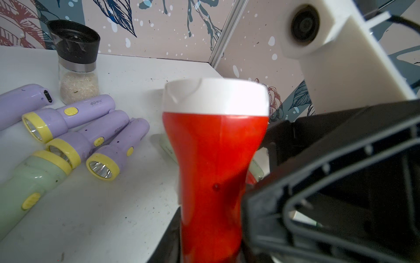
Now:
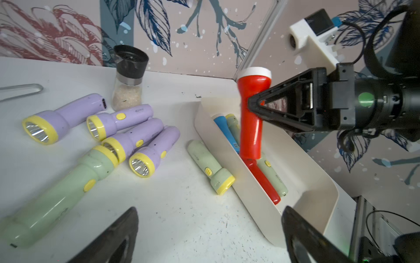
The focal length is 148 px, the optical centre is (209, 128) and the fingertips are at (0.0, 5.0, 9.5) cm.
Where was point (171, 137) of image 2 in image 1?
[138, 131]
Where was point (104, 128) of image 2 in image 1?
[48, 128]
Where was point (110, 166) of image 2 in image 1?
[59, 173]
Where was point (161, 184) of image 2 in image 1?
[130, 184]
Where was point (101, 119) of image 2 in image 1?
[42, 117]
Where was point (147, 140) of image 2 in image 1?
[108, 137]
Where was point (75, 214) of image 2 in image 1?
[16, 237]
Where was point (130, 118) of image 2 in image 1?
[84, 113]
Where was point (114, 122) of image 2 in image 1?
[63, 119]
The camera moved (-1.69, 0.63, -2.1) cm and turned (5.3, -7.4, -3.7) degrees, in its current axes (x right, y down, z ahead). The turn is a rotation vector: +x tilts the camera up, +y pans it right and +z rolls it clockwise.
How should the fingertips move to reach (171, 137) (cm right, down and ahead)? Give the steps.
Same point in image 1: (138, 131)
Lens distortion: small
Without the rotation = (138, 131) rotated by (-5.3, 7.4, 3.7) degrees = (160, 140)
Parallax in x = 160 - 171 = -11 px
Pixels from centre = 160 - 209 = -49 px
Depth = (focal length · move right - pixels from centre · move ahead) / parallax = (148 · (-1.69) - (-49) · (-2.1)) / (-11) = (-250.12 - 102.9) / (-11) = -353.02 / (-11) = 32.1 cm
Right of the camera = (x - centre x) · depth / focal length = (171 - 209) · 32.1 / 148 = -8.2 cm
Down from the camera = (y - centre y) · depth / focal length = (137 - 128) · 32.1 / 148 = 2.0 cm
From the fingertips = (right, down, depth) - fingertips = (-8.2, 2.0, 32.1) - (0.0, 5.0, 9.5) = (-8.2, -3.0, 22.6) cm
Between the fingers? no
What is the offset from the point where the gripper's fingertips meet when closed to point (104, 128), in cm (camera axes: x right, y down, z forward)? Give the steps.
Same point in image 1: (48, 128)
Lens distortion: small
Without the rotation = (48, 128) rotated by (-5.3, 7.4, 3.7) degrees = (84, 132)
Parallax in x = 84 - 104 = -20 px
Pixels from centre = 84 - 209 = -125 px
Depth = (focal length · move right - pixels from centre · move ahead) / parallax = (148 · (-1.69) - (-125) · (-2.1)) / (-20) = (-250.12 - 262.5) / (-20) = -512.62 / (-20) = 25.6 cm
Right of the camera = (x - centre x) · depth / focal length = (104 - 209) · 25.6 / 148 = -18.2 cm
Down from the camera = (y - centre y) · depth / focal length = (128 - 128) · 25.6 / 148 = 0.0 cm
From the fingertips = (right, down, depth) - fingertips = (-18.2, 0.0, 25.6) - (0.0, 5.0, 9.5) = (-18.2, -5.0, 16.1) cm
Between the fingers? no
